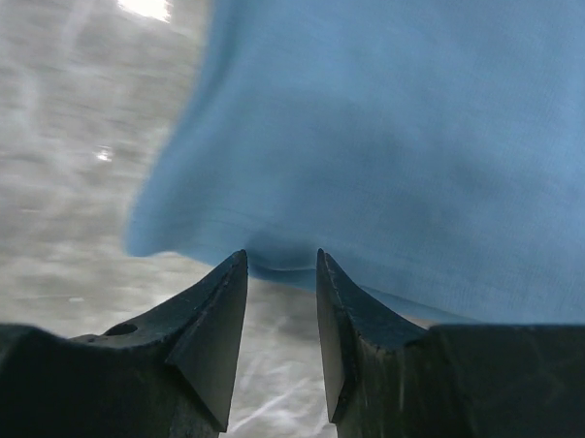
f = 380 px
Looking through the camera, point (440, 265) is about sixteen centimetres away.
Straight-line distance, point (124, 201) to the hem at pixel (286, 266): seven centimetres.
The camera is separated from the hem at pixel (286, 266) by sixteen centimetres.
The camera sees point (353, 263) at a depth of sixteen centimetres.
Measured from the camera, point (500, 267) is sixteen centimetres away.
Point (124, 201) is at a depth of sixteen centimetres.
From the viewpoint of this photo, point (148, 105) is fifteen centimetres away.
